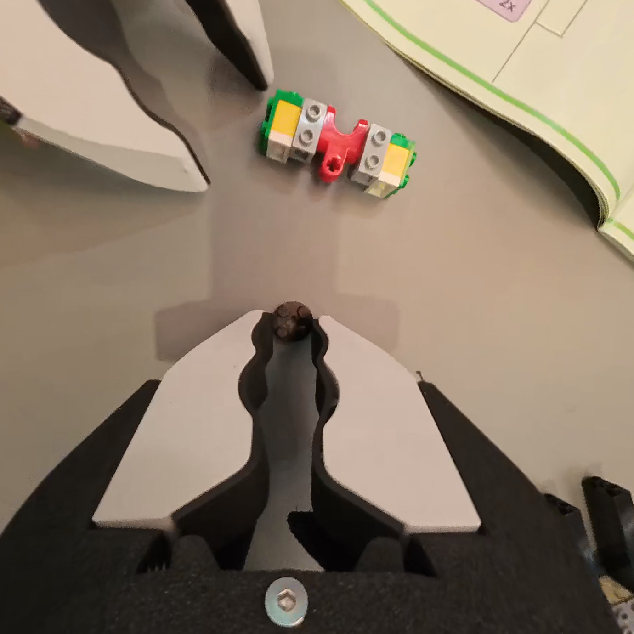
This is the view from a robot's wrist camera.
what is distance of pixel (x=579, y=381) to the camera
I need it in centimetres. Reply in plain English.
Pixel (x=579, y=381) appears at a camera distance of 17.4 cm.
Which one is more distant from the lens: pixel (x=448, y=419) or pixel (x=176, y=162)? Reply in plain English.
Between pixel (x=176, y=162) and pixel (x=448, y=419), the one that lies farther from the camera is pixel (x=176, y=162).
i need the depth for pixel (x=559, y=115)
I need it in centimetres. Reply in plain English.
The picture puts pixel (x=559, y=115) at a depth of 15.0 cm.
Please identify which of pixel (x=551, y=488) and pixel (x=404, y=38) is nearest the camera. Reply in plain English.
Of pixel (x=551, y=488) and pixel (x=404, y=38), the one in front from the camera's view is pixel (x=404, y=38).
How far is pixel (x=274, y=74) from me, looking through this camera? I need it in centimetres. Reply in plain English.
In this image, the depth of pixel (x=274, y=74) is roughly 14.3 cm.
